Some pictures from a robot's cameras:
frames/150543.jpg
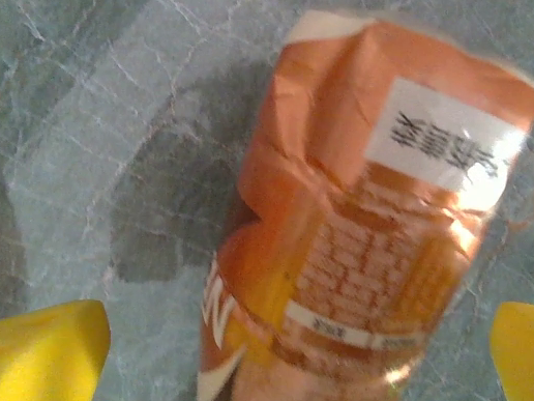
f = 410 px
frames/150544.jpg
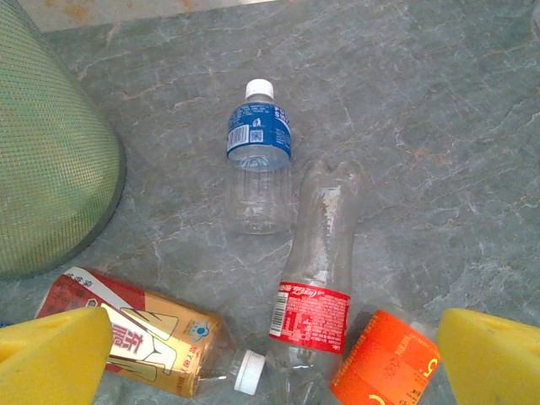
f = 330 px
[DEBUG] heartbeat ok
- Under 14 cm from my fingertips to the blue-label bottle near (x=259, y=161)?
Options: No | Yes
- No
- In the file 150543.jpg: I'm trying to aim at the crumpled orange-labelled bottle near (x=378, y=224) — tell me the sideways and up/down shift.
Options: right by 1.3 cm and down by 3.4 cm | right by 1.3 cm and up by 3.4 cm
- right by 1.3 cm and up by 3.4 cm
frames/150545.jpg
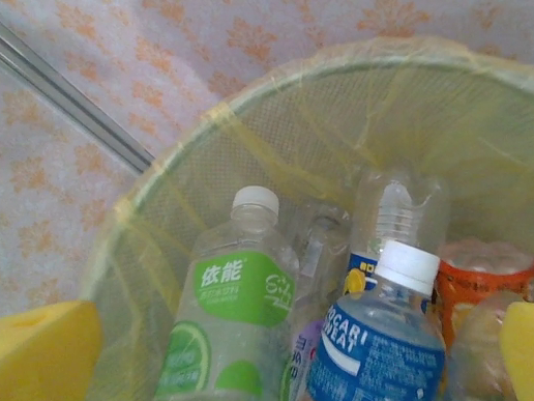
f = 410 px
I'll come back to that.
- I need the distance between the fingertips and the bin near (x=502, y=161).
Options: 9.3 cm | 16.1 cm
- 16.1 cm
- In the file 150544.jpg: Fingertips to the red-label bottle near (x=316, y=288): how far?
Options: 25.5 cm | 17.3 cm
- 17.3 cm
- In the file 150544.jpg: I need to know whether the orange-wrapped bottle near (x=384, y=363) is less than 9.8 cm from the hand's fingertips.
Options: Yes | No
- No
